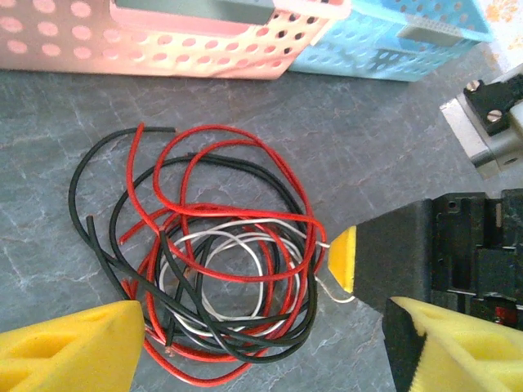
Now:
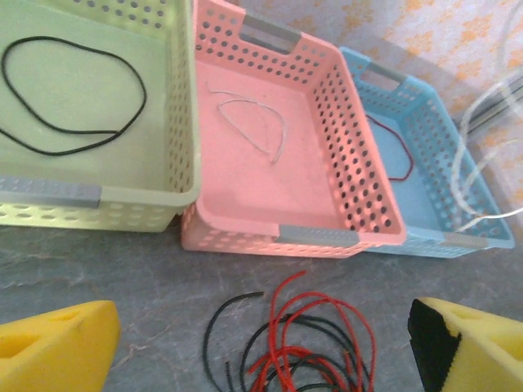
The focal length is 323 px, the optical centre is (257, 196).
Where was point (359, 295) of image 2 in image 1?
[299, 126]
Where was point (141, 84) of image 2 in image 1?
out of view
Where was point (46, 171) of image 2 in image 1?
out of view
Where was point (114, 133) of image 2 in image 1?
out of view
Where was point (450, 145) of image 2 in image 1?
out of view
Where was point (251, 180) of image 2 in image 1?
out of view
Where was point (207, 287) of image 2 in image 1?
[54, 124]
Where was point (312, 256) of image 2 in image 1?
[229, 77]
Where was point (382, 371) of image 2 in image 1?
[335, 212]
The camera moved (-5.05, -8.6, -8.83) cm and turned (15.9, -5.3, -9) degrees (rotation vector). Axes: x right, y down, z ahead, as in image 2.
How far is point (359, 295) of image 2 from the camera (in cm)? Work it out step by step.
Same point in image 1: (299, 126)
Lens distortion: small
Without the rotation = (299, 126) rotated by (-15.9, 5.3, 9) degrees = (332, 226)
Shift in y = 226 - 295 = -69 px
Pixels from centre = 226 - 196 = 30 px
Depth = (focal length * move down - pixels from centre * move ahead) / shift = (323 * (-8.6) - 30 * (-8.83)) / (-69) = (-2777.8 - (-264.9)) / (-69) = -2512.9 / (-69) = 36.4 cm
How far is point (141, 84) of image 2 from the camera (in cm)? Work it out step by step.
Same point in image 1: out of view, so can't triangulate
Depth ≈ 35.8 cm
